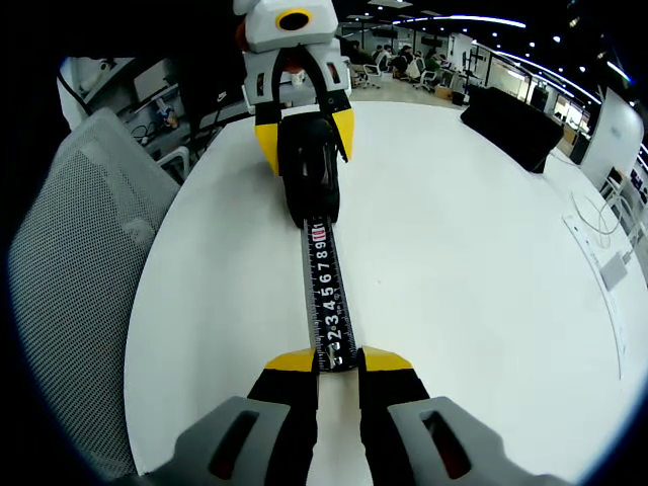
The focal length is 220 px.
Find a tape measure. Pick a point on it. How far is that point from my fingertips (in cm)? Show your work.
Where the fingertips would meet: pixel (338, 347), depth ≈ 12.5 cm
Tape measure: pixel (329, 318), depth ≈ 13.0 cm
Forward = object depth - fingertip depth = 13.0 - 12.5 = 0.5 cm
Right of the fingertips ≈ -0.6 cm
Down from the fingertips ≈ -1.8 cm
Straight-line distance = sqrt(forward^2 + right^2 + down^2) = sqrt(0.5^2 + (-0.6)^2 + (-1.8)^2) = 2.0 cm
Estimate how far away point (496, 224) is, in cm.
17.9
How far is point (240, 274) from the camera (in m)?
0.161
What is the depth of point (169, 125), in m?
0.745
